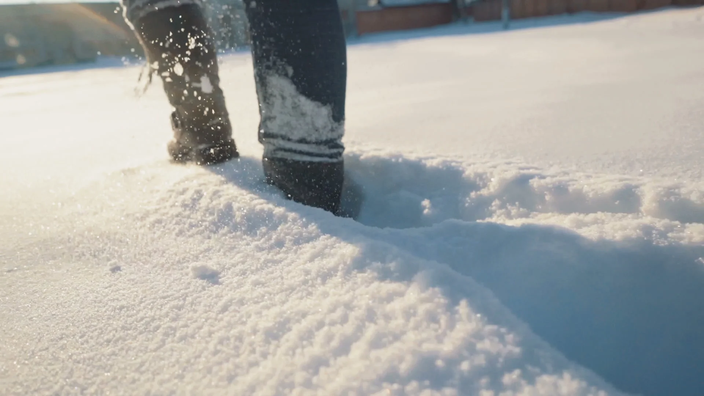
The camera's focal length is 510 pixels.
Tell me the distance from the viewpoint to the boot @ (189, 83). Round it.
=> approximately 84 centimeters
